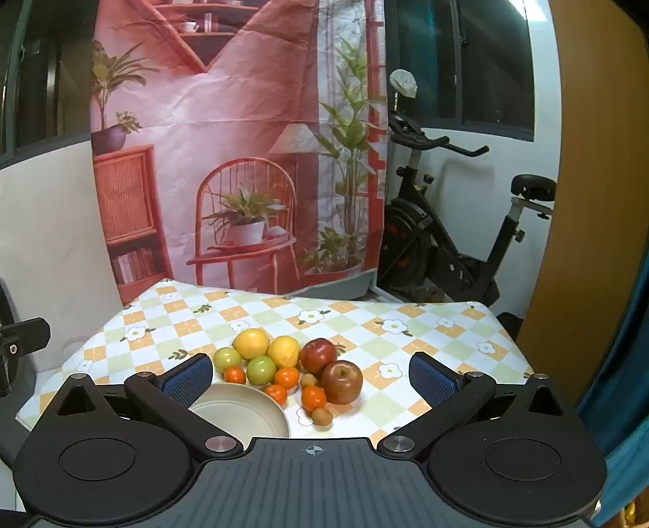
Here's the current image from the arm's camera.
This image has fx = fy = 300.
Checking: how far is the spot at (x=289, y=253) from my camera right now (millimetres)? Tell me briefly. The spot at (x=289, y=253) sits 1271 millimetres from the camera.
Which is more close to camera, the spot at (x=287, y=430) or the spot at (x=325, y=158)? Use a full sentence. Between the spot at (x=287, y=430) and the spot at (x=325, y=158), the one more in the foreground is the spot at (x=287, y=430).
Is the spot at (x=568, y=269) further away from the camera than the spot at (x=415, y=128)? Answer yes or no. no
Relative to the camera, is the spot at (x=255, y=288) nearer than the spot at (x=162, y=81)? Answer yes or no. no
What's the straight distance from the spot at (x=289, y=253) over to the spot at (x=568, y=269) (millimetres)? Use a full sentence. The direct distance between the spot at (x=289, y=253) and the spot at (x=568, y=269) works out to 1044 millimetres.
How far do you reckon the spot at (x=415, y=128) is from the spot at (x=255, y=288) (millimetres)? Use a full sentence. The 3D distance between the spot at (x=415, y=128) and the spot at (x=255, y=288) comes to 1117 millimetres.
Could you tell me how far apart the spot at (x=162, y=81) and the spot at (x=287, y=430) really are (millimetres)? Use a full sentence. distance from the spot at (x=162, y=81) to the spot at (x=287, y=430) is roughly 1025 millimetres
